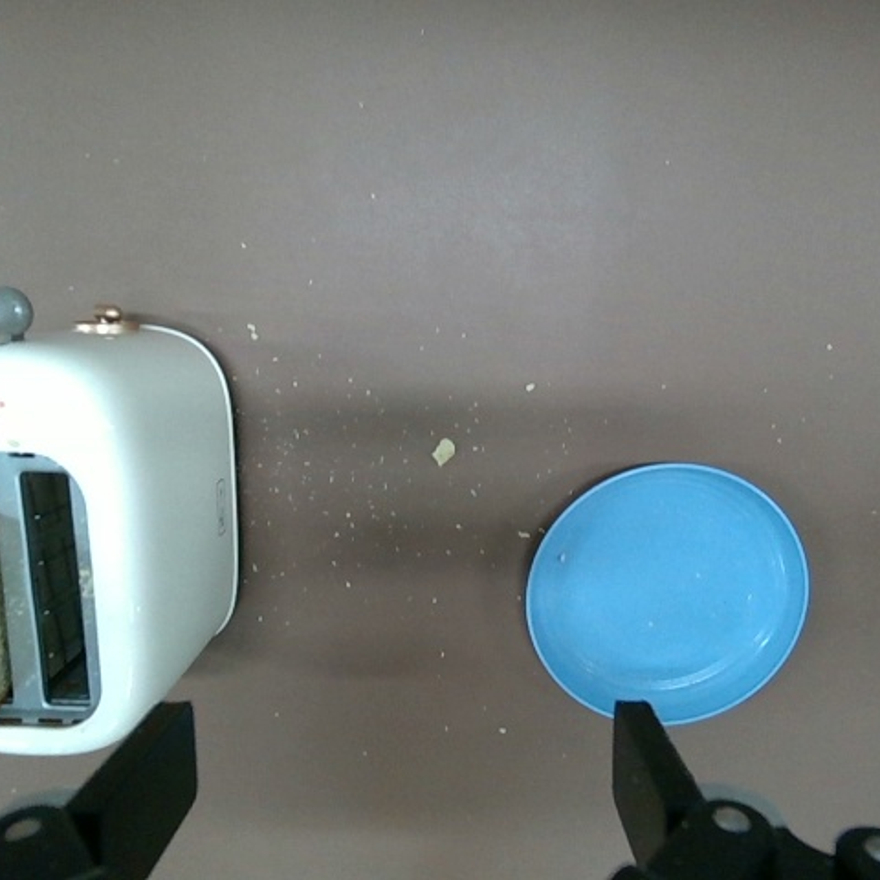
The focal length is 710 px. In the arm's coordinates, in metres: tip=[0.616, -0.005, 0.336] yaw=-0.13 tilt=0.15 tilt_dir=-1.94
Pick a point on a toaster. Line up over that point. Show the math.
Toaster: at (134, 479)
Going straight down, the gripper lands at: (454, 421)
Gap right in the image ~ -0.157 m
Gap up in the image ~ 0.003 m
Image right, in the arm's axes = (cos(yaw), sin(yaw)) = (cos(-0.13), sin(-0.13)) = (0.992, -0.130)
Image up, in the arm's axes = (-sin(yaw), cos(yaw)) = (0.130, 0.992)
Move = gap right * image right + gap up * image up = -0.157 * (0.992, -0.130) + 0.003 * (0.130, 0.992) = (-0.155, 0.023) m
New position = tip + move = (0.616, -0.005) + (-0.155, 0.023) = (0.461, 0.018) m
Distance to move = sqrt((-0.155)**2 + 0.023**2) = 0.157 m
Lined up before the move (within 0.02 m)? 0.157 >= 0.02, so no
